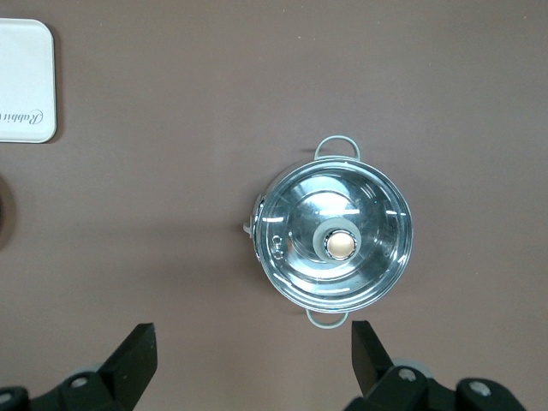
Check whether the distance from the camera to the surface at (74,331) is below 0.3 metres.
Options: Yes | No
No
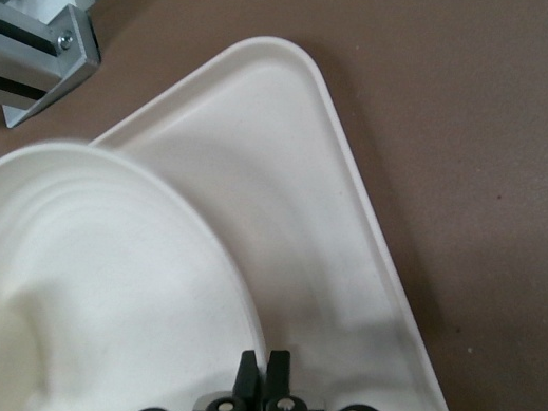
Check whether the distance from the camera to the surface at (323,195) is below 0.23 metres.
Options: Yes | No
Yes
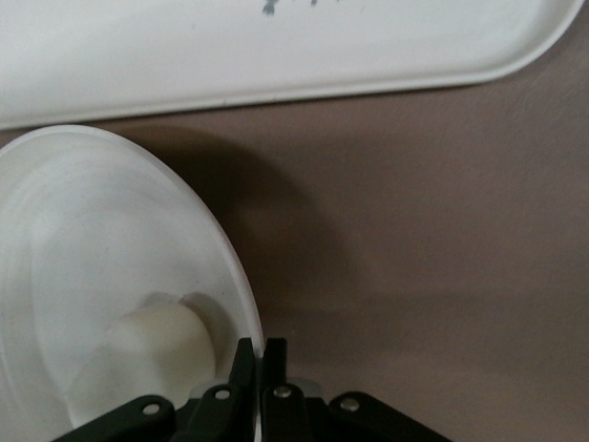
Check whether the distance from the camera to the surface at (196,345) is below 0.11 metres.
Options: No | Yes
No
